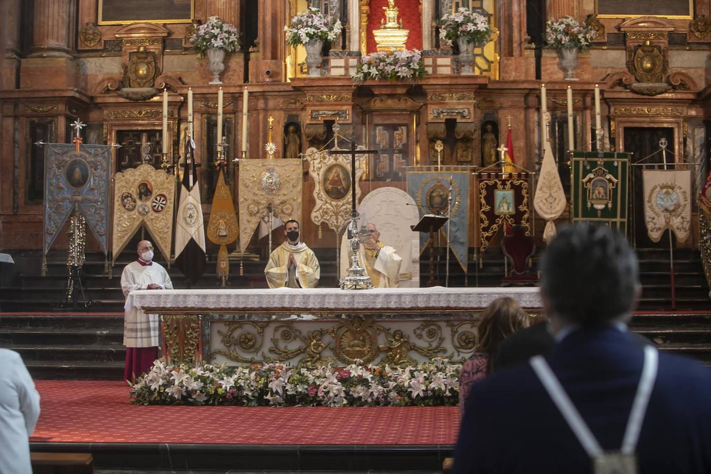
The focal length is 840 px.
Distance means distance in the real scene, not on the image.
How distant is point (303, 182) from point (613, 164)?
16.2 feet

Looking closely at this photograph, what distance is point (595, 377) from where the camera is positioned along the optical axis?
68.5 inches

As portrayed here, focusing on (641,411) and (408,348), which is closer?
(641,411)

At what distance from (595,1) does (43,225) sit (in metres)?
10.4

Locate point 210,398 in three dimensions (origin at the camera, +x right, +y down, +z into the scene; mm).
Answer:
(-1441, 1608, 8344)

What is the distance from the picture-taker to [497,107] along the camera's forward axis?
14.5 metres

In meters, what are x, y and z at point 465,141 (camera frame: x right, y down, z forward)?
(1.84, -1.60, 14.06)

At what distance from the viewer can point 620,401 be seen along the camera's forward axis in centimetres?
173

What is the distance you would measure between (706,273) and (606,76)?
427 cm

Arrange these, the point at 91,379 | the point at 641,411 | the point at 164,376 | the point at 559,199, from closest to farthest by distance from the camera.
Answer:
1. the point at 641,411
2. the point at 164,376
3. the point at 91,379
4. the point at 559,199

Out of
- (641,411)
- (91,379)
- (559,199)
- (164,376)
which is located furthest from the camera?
(559,199)

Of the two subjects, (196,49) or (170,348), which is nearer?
(170,348)

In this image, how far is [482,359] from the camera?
4.25 m

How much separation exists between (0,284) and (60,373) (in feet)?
11.2

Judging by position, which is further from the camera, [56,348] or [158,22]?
[158,22]

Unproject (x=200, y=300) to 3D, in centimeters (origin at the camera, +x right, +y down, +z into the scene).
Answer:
(-159, 65, 859)

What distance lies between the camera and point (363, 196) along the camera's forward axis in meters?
14.0

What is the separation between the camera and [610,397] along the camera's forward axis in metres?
1.73

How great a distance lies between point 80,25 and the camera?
15734mm

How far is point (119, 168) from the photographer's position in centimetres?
1534

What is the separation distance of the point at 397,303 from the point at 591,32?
8.17 meters

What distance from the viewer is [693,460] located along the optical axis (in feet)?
5.79

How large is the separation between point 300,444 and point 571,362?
4.77 m
